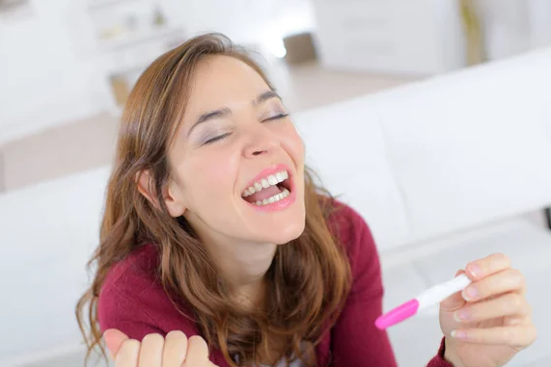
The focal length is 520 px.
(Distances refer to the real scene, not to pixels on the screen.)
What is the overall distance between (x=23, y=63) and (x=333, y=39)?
306 cm

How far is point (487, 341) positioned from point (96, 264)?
0.93 metres

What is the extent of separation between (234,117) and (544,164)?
934 millimetres

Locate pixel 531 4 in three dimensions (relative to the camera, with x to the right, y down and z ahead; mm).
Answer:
(1418, -995, 2865)

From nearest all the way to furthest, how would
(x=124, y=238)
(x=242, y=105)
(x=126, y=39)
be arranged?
1. (x=242, y=105)
2. (x=124, y=238)
3. (x=126, y=39)

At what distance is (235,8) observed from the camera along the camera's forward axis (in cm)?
545

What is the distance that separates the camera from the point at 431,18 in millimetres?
3584

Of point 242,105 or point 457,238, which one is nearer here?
point 242,105

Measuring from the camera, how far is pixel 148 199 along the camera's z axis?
0.97 metres

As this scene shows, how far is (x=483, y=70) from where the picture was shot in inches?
53.5

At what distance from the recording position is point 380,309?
3.57 ft

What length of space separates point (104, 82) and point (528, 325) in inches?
206

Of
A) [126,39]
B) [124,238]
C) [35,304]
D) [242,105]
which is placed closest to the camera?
[242,105]

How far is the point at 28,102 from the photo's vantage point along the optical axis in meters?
5.24

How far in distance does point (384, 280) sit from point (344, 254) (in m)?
0.38

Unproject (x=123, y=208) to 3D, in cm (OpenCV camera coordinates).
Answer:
(-29, 5, 99)

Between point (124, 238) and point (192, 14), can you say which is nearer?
point (124, 238)

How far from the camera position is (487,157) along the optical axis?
4.40 feet

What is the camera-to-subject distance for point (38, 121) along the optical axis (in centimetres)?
534

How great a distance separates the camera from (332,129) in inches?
52.3

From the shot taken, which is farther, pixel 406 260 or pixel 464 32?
pixel 464 32

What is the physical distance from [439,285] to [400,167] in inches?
27.2

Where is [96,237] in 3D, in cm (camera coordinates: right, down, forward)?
(-46, 14, 132)
